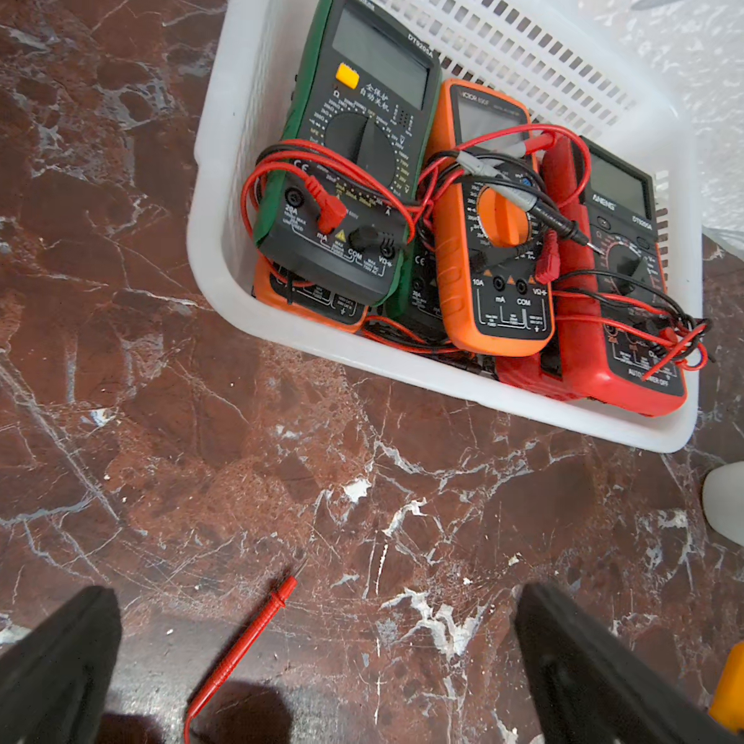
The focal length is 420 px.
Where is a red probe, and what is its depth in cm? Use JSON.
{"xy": [276, 602], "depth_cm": 25.9}
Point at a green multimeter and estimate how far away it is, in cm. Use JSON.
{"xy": [367, 84], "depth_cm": 23.5}
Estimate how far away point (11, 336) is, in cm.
22.9
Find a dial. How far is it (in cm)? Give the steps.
Position in the image: (354, 135)
Endpoints: (331, 121), (396, 165)
Span in the image = √((396 − 331)² + (165 − 121)²) = 78 px
Actual span ≈ 4.2 cm
Depth = focal length × actual span ÷ span in the image = 420 × 4.2 ÷ 78 = 22.6 cm
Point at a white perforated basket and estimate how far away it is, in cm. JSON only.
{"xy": [524, 48], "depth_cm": 29.9}
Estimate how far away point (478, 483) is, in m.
0.34
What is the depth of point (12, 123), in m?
0.24
